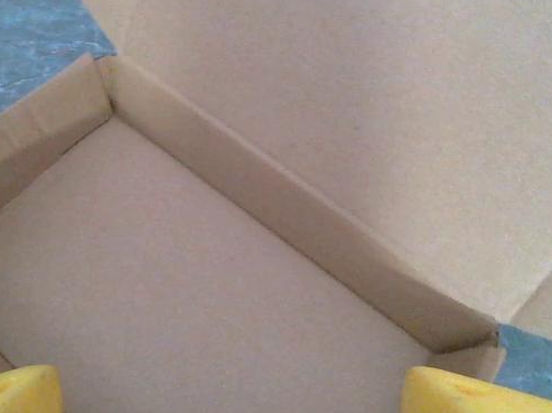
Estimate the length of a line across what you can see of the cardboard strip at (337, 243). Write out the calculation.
True size ≈ 27.0 cm
Opposite edges: (109, 76), (475, 344)
Apparent size = √((475 - 109)² + (344 - 76)²) = 454 px
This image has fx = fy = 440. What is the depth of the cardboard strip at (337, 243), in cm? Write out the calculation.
Distance = focal length × true size / apparent size = 440 × 27.0 / 454 = 26.2 cm
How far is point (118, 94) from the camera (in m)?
0.297
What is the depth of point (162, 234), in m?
0.279
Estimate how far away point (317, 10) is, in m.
0.206
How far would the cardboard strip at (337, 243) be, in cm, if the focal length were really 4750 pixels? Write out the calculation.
Distance = focal length × true size / apparent size = 4750 × 27.0 / 454 = 282.5 cm
